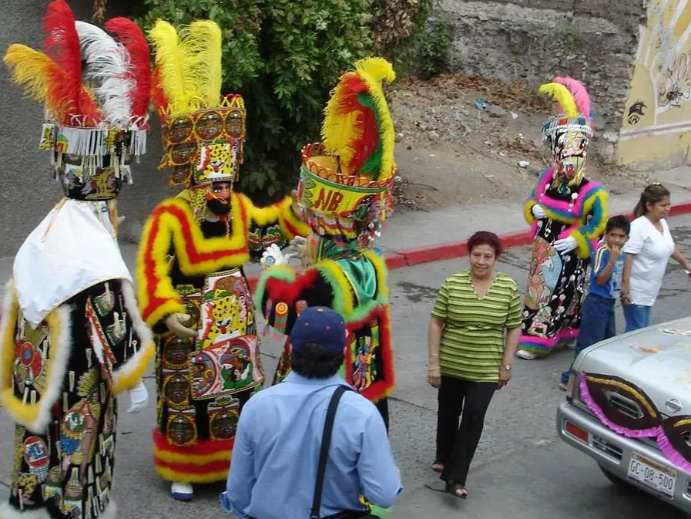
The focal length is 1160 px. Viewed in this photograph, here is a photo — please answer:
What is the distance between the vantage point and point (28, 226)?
33.4 ft

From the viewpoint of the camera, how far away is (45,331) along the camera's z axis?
5.07 metres

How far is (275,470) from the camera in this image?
3909 mm

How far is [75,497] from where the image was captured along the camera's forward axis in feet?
17.0

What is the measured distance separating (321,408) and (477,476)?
127 inches

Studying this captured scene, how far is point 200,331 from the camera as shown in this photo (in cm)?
590

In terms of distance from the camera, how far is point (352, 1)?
1095cm

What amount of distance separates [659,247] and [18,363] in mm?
4675

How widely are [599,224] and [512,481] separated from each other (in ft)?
8.95

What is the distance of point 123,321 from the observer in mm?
5106

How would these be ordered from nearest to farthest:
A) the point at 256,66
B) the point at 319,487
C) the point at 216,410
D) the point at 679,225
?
1. the point at 319,487
2. the point at 216,410
3. the point at 256,66
4. the point at 679,225

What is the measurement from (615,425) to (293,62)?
218 inches

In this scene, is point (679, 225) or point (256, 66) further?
point (679, 225)

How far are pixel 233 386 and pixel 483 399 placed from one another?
54.0 inches

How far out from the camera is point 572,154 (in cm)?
882

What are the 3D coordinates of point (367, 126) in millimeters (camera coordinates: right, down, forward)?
(121, -721, 6249)

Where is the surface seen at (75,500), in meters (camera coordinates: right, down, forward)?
(-1.21, 1.08, 5.20)

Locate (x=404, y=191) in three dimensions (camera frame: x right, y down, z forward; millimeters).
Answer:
(705, -817, 13939)

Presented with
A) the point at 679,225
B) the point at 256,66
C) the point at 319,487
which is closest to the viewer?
the point at 319,487

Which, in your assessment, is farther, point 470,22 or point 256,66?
point 470,22

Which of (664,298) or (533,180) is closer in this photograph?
(664,298)

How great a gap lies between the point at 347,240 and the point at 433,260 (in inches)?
239

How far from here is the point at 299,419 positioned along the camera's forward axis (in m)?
3.91
